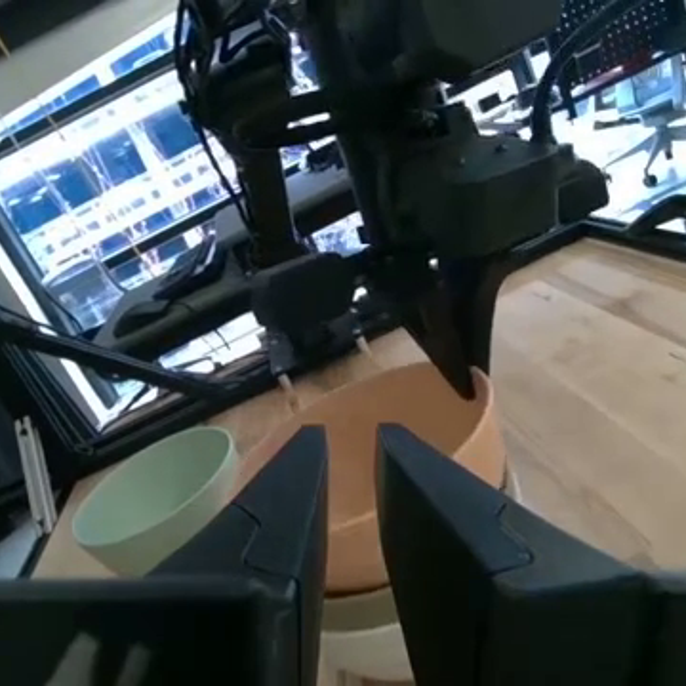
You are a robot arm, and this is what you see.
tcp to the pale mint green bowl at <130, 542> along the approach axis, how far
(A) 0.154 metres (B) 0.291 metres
B
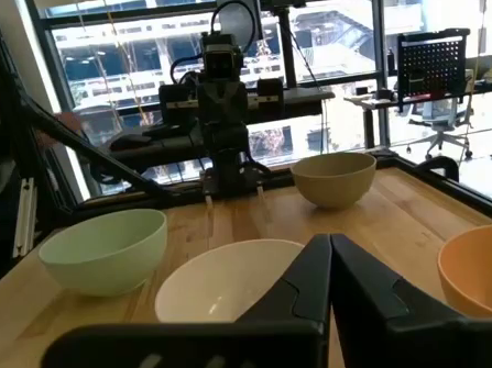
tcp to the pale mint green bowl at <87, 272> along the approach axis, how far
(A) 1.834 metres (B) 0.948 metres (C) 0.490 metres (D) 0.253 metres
D
